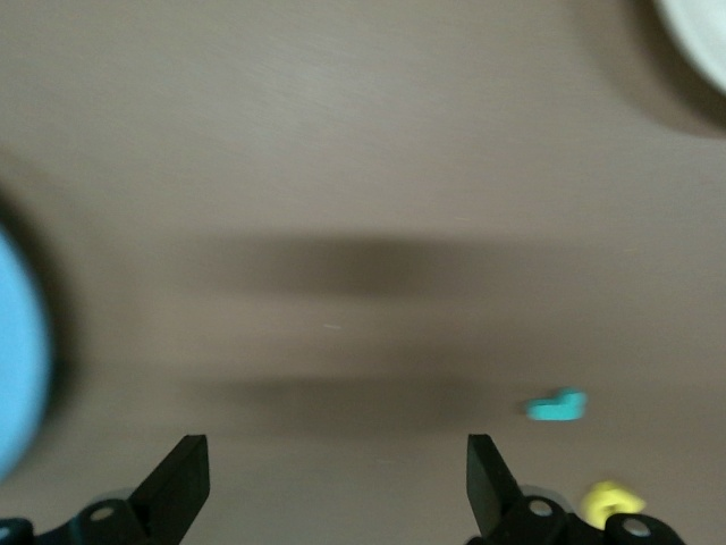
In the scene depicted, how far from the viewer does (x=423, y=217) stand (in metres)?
0.22

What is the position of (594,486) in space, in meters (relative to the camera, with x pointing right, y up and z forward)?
(0.134, -0.123, 0.256)

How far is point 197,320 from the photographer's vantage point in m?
0.22

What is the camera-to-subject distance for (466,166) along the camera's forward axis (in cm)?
21.2

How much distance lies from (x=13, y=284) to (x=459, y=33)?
238 millimetres

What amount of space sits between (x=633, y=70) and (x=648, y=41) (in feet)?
0.04

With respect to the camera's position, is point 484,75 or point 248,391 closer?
point 484,75

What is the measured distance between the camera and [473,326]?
0.23 m

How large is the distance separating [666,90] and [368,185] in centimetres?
14.9

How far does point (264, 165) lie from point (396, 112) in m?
0.07

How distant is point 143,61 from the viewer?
197mm

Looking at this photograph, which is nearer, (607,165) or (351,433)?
(607,165)

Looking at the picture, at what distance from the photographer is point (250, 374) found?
0.760 feet

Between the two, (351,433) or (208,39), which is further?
(351,433)

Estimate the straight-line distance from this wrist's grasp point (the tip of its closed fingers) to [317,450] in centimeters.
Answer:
8.7

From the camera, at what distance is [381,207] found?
215 mm

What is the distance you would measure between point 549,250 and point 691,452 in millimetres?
153

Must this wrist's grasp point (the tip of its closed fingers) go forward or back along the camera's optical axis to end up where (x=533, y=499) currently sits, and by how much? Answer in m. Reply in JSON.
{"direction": "back", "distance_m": 0.056}

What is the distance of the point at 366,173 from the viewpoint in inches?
8.32

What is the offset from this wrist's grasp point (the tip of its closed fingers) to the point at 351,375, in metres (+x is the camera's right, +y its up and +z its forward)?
(0.002, 0.010, 0.070)

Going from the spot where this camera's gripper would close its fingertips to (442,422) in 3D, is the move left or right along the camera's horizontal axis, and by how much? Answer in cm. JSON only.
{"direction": "right", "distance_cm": 5.3}

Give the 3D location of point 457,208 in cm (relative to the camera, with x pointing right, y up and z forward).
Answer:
(4.5, 3.4, 21.7)

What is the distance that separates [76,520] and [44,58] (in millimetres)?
195

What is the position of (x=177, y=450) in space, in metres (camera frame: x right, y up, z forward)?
(-0.059, -0.054, 0.136)

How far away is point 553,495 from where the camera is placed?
256 millimetres
